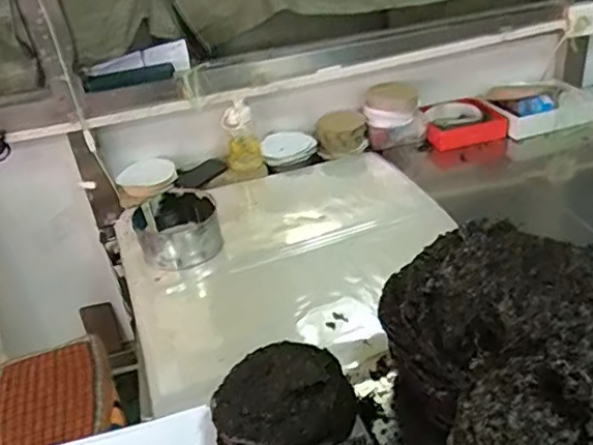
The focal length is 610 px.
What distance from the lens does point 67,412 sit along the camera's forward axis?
1276 millimetres

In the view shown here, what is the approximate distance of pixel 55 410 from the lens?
127.8 centimetres

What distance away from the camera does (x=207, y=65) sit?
162.0 cm

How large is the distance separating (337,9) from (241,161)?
56.4 cm

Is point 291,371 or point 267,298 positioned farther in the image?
point 267,298

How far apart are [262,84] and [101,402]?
90.5 cm

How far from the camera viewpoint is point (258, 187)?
5.512 ft

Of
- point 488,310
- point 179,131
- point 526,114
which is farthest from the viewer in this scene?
point 526,114

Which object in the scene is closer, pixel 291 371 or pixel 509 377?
pixel 509 377

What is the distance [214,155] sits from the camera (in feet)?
5.501

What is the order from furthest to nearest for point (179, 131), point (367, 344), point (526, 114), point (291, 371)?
point (526, 114) → point (179, 131) → point (367, 344) → point (291, 371)

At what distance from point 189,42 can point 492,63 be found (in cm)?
93.5

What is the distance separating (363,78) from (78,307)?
1.109 metres

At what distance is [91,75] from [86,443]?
897 millimetres

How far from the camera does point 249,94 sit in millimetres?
1646

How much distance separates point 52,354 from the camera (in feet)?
4.579

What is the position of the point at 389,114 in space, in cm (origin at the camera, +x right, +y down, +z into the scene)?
(26.8, -31.1, 173.9)

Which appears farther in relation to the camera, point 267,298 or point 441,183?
point 441,183

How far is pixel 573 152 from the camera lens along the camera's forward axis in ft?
6.206

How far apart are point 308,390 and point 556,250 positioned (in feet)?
1.434

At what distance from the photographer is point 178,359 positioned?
4.733 feet

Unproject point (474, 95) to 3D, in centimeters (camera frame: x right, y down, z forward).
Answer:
(56.9, -40.5, 193.5)

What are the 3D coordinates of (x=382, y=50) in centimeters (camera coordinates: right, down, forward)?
(25.3, -50.7, 178.3)
